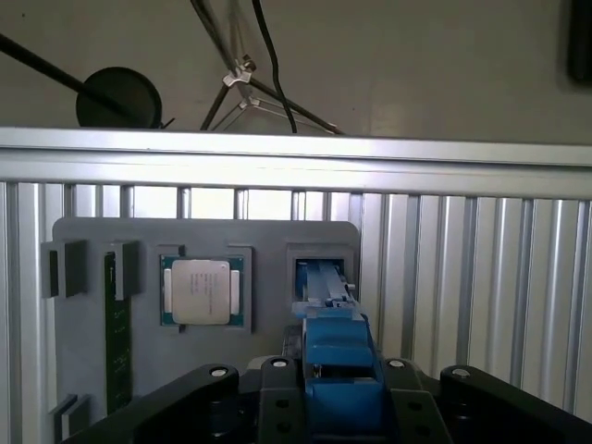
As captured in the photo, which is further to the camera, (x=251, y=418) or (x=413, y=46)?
(x=413, y=46)

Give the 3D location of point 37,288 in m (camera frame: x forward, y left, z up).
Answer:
(0.249, 0.177, -0.042)

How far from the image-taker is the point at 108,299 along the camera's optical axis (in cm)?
22.8

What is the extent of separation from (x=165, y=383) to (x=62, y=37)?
3.986 ft

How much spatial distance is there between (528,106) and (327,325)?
4.023ft

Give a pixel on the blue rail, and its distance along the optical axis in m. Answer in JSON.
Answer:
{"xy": [338, 357], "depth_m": 0.113}

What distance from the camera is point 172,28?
1.068 meters

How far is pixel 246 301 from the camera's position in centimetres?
23.4

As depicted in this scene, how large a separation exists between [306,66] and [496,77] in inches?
22.09

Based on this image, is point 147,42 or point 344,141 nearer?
point 344,141

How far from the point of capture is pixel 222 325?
241mm

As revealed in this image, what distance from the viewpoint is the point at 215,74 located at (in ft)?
3.496

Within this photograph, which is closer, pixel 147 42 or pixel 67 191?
pixel 67 191

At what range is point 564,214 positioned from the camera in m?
0.257

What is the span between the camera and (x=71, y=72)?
106.6cm

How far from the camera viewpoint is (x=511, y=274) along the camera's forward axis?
0.843ft

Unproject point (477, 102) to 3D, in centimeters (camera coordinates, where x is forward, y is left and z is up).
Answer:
(107.0, -53.6, 36.8)

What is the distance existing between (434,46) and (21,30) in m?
1.216

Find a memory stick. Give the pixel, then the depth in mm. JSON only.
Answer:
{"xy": [116, 334], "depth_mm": 235}
